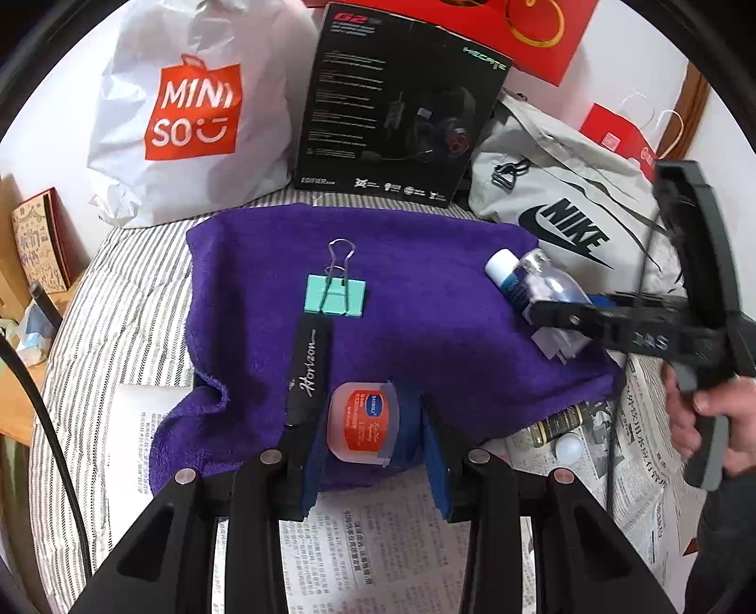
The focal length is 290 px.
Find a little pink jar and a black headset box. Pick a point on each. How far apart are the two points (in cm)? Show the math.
Little pink jar: pixel (363, 424), depth: about 10.4 cm
Black headset box: pixel (392, 108), depth: about 24.7 cm
Gap in the image plane: about 27.4 cm
Depth gap = 24.7 - 10.4 = 14.3 cm
Distance = sqrt(gap in the image plane^2 + depth gap^2) = sqrt(27.4^2 + 14.3^2) = 30.9 cm
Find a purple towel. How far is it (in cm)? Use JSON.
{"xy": [425, 293], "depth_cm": 24.9}
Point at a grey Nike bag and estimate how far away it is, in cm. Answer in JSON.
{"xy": [567, 208], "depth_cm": 28.6}
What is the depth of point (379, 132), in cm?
27.1
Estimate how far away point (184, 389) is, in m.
0.155
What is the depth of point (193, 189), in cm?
21.2
